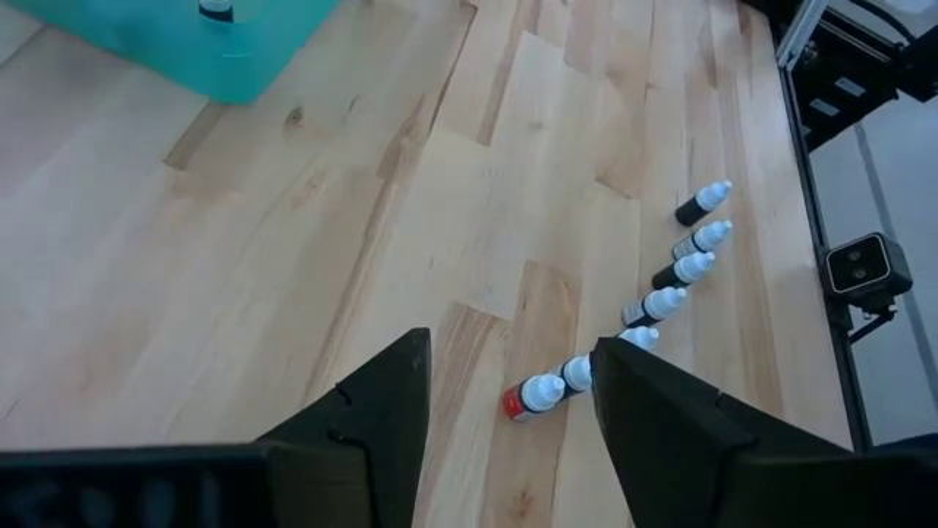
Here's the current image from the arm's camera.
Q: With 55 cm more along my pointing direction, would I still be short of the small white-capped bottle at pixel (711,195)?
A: No.
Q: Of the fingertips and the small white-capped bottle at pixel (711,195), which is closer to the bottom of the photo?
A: The fingertips.
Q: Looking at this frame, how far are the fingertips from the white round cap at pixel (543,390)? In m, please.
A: 0.136
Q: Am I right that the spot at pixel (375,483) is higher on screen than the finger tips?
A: No.
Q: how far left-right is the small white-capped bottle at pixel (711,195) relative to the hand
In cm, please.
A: right 17.0
